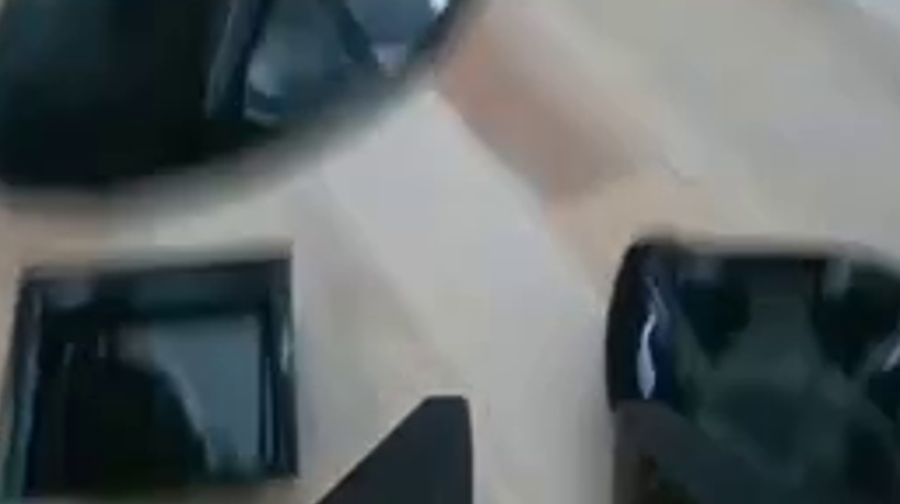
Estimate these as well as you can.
5 inches of clearance, enough for the glossy black plate seen at [148, 365]? True or false?
True.
Range to the glossy black plate seen at [148, 365]? Reply in plain English.
10.2 inches, roughly.
